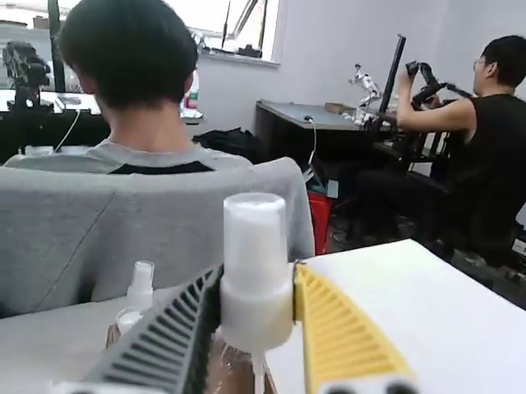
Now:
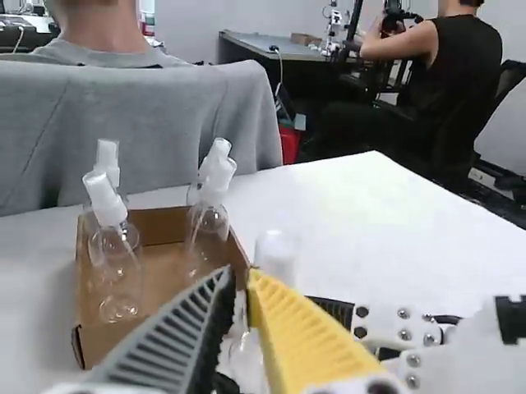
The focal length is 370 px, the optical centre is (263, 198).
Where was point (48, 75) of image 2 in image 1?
[96, 187]
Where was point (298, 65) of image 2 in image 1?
[332, 133]
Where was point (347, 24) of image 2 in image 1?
[381, 93]
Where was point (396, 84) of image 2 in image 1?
[430, 154]
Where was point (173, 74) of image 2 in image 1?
[210, 180]
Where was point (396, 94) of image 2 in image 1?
[430, 164]
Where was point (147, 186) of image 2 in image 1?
[178, 283]
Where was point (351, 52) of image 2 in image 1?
[384, 122]
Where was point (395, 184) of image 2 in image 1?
[433, 283]
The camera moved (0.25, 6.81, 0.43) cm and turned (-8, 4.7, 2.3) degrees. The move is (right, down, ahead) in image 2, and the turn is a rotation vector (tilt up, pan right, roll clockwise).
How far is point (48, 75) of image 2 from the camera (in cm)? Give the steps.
In image 1: (96, 187)
Lens distortion: small
Without the rotation = (96, 187) rotated by (8, -4.7, -2.3) degrees = (54, 141)
Shift in y = 141 - 75 = 66 px
Pixels from centre = 141 - 198 = -57 px
Depth = (focal length * move down - pixels from centre * move ahead) / shift = (370 * 6.81 - (-57) * 0.43) / 66 = (2519.7 - (-24.51)) / 66 = 2544.21 / 66 = 38.5 cm
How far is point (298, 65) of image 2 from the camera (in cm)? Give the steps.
In image 1: (332, 133)
Lens distortion: small
Without the rotation = (332, 133) rotated by (8, -4.7, -2.3) degrees = (299, 77)
Shift in y = 77 - 65 = 12 px
Pixels from centre = 77 - 198 = -121 px
Depth = (focal length * move down - pixels from centre * move ahead) / shift = (370 * 6.81 - (-121) * 0.43) / 12 = (2519.7 - (-52.03)) / 12 = 2571.73 / 12 = 214.3 cm
